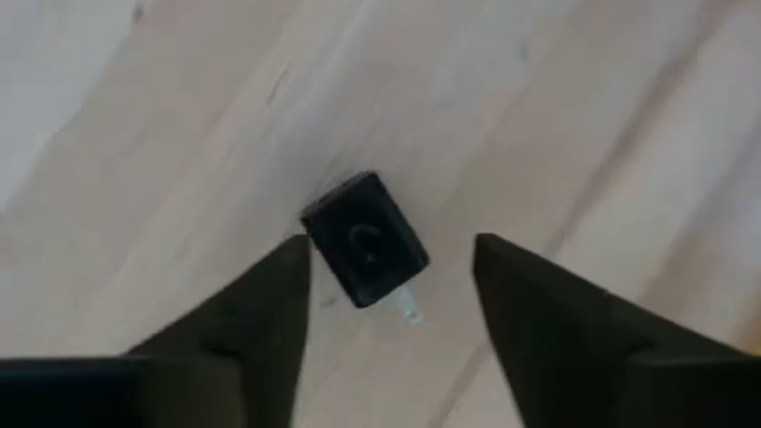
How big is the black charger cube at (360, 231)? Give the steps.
Physical size ~ 4.1 cm
Edge pixels: (333, 189), (396, 286)
Apparent size = sqrt((396 - 333)**2 + (286 - 189)**2) = 116 px
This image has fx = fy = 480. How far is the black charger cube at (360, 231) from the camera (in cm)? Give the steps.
Depth = focal length * physical size / apparent size = 480 * 4.1 / 116 = 17.0 cm
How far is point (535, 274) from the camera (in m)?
0.081
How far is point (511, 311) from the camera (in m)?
0.086
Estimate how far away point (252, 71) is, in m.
0.192
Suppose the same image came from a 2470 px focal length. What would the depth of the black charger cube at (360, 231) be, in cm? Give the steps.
Depth = focal length * physical size / apparent size = 2470 * 4.1 / 116 = 87.3 cm
